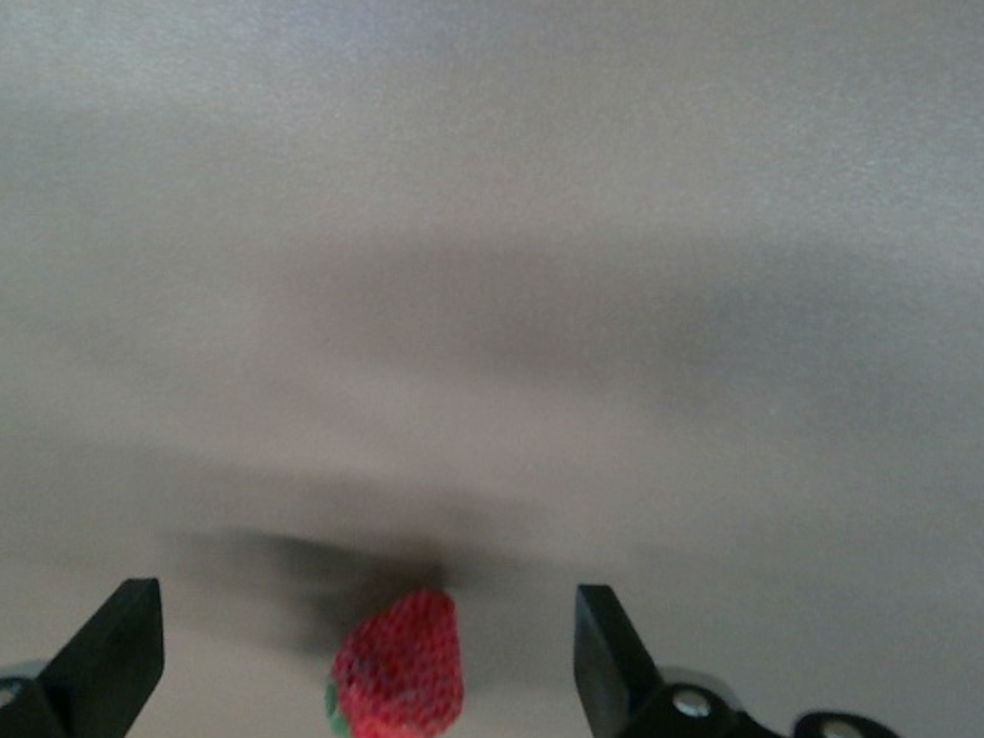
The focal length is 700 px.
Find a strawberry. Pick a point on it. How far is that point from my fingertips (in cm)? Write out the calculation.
Where the fingertips would meet: pixel (375, 597), depth ≈ 16.4 cm
Strawberry: pixel (401, 699), depth ≈ 15.3 cm
Forward = object depth − fingertip depth = 15.3 − 16.4 = -1.1 cm
Right of the fingertips ≈ 0.6 cm
Down from the fingertips ≈ 1.8 cm
Distance = √(forward² + right² + down²) = √((-1.1)² + 0.6² + 1.8²) = 2.2 cm
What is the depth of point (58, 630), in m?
0.186
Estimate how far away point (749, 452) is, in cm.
16.0
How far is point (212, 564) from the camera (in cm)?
17.8
